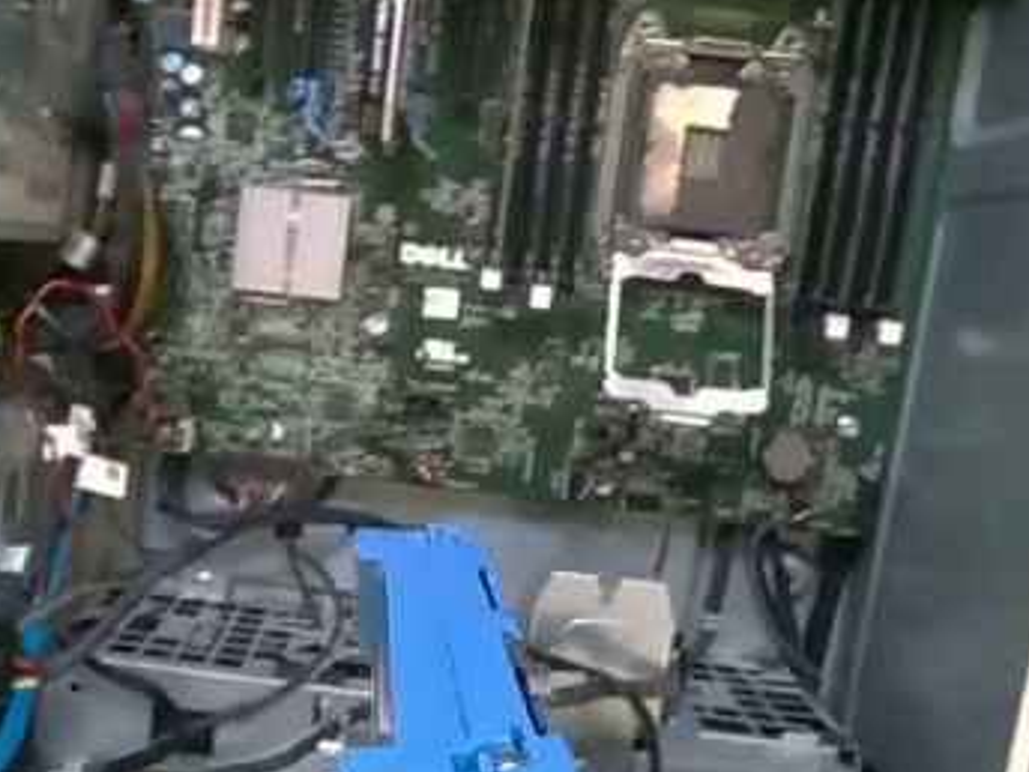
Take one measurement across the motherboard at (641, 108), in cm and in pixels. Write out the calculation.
Real size ≈ 31.2 cm
Endpoints: (154, 62), (937, 137)
Apparent size = √((937 - 154)² + (137 - 62)²) = 787 px
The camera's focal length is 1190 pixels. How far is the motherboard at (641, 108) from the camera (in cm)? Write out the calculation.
Depth = focal length · real size / apparent size = 1190 · 31.2 / 787 = 47.2 cm
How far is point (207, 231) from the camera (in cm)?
48.9
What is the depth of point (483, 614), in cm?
19.1
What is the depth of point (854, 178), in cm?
46.8
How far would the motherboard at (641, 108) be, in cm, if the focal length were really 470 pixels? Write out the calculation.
Depth = focal length · real size / apparent size = 470 · 31.2 / 787 = 18.6 cm
